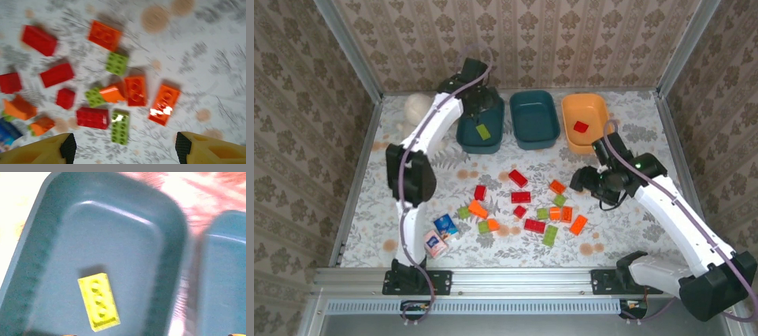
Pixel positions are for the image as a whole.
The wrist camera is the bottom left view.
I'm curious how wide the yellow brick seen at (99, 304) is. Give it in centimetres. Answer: 3.4
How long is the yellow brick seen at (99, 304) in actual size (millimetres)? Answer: 67
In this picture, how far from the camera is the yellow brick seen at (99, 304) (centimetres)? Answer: 23.5
